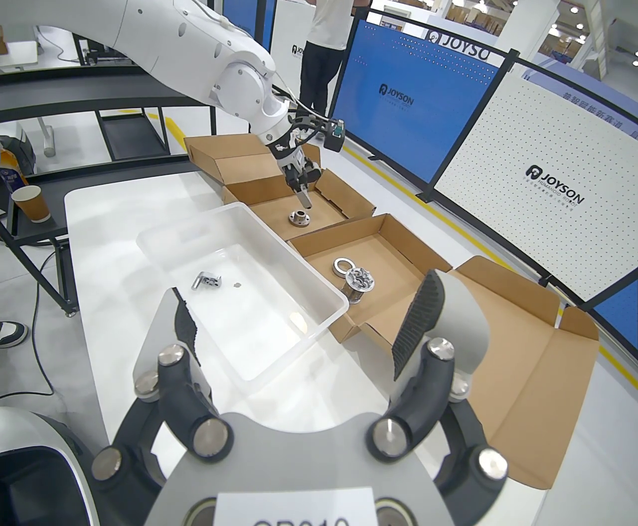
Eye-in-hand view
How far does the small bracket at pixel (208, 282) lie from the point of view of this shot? The small bracket at pixel (208, 282) sits about 42.9 centimetres away.
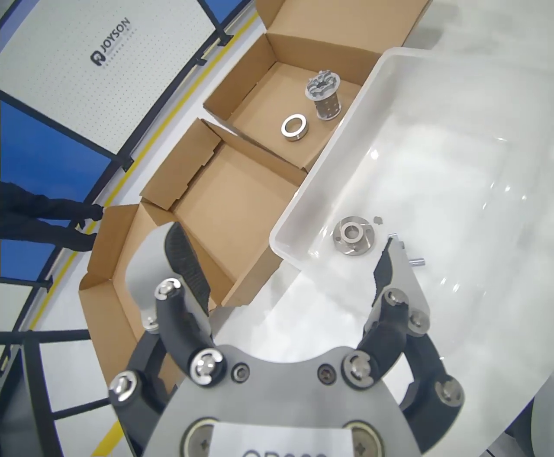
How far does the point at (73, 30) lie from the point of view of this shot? The point at (73, 30) sits about 109.9 centimetres away.
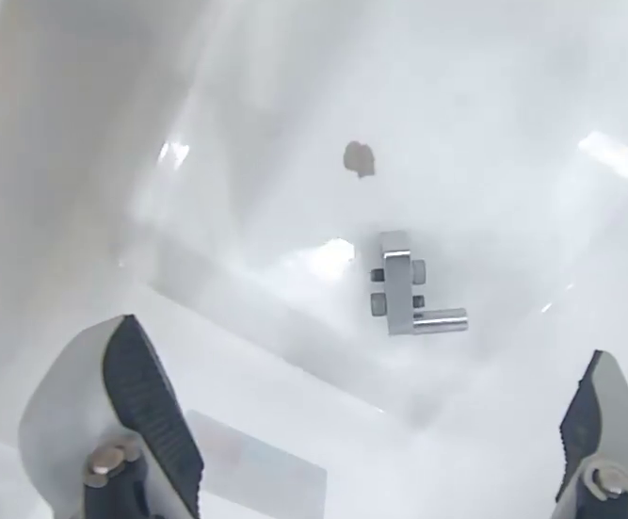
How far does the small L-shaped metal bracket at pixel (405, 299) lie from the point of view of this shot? The small L-shaped metal bracket at pixel (405, 299) sits about 19.1 centimetres away.
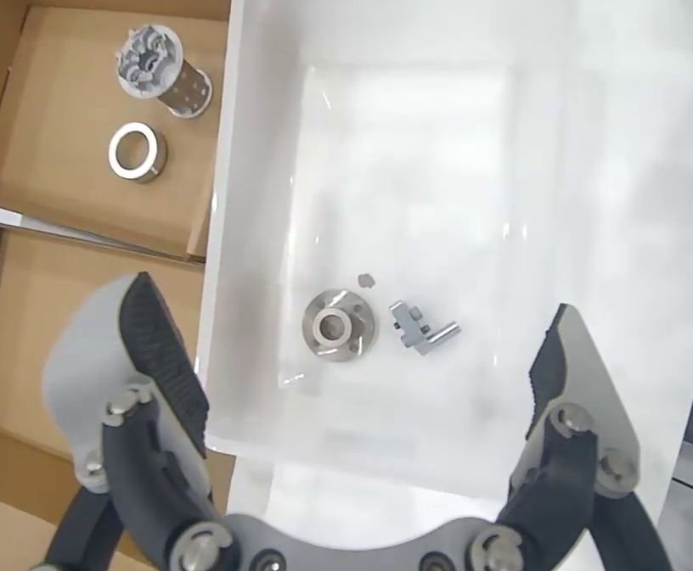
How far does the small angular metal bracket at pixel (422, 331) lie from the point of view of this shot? The small angular metal bracket at pixel (422, 331) sits about 30.2 centimetres away.
